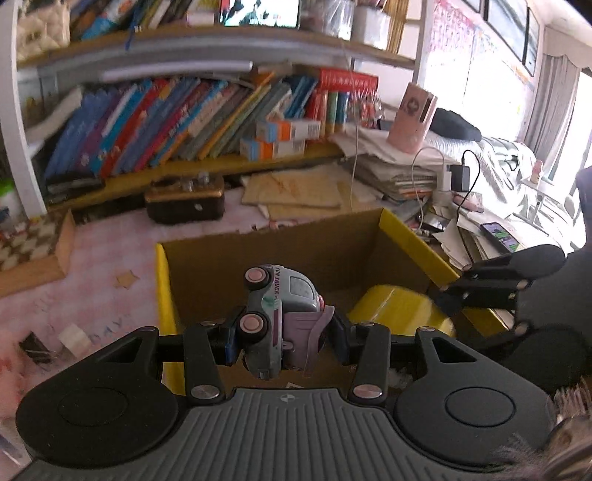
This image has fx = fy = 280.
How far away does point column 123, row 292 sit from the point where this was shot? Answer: 312 mm
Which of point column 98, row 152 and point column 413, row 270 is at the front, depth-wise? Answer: point column 413, row 270
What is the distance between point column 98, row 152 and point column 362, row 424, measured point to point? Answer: 590 mm
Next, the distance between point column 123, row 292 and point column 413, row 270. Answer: 345 mm
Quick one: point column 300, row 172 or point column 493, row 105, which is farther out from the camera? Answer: point column 493, row 105
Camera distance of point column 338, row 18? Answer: 416 mm
